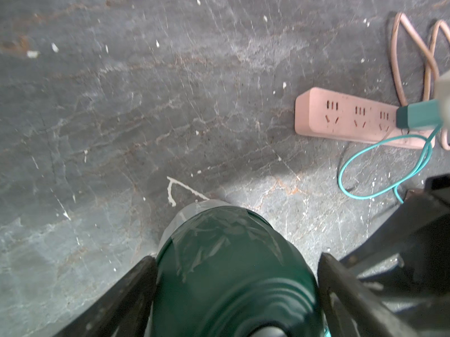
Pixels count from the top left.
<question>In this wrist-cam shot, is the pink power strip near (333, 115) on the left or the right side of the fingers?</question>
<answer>Right</answer>
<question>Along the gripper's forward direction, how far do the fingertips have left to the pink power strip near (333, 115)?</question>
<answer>Roughly 5.4 inches</answer>
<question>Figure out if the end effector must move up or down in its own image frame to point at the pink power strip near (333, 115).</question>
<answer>Up</answer>
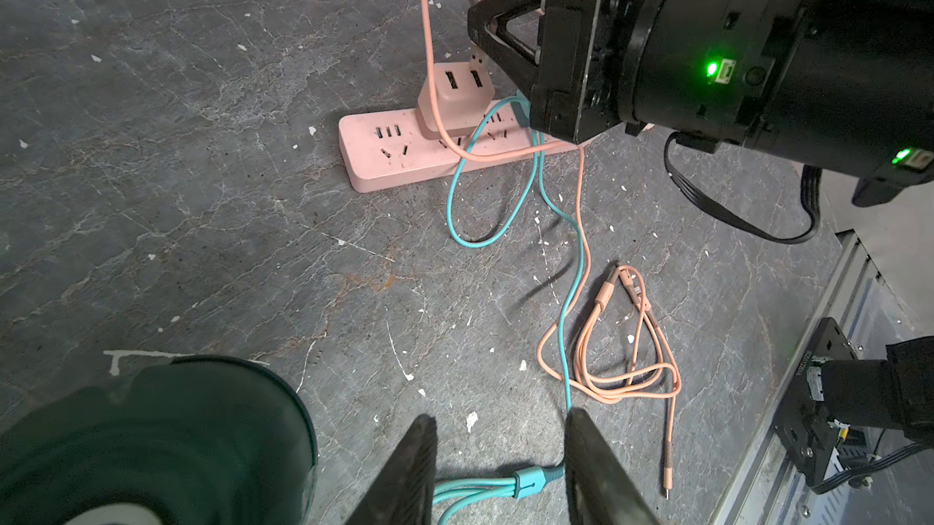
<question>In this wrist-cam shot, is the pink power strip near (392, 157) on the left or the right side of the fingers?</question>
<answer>Left</answer>
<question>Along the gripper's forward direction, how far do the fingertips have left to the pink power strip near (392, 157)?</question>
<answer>Roughly 6.7 inches</answer>
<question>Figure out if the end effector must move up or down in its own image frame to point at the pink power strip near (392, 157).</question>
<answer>Up</answer>
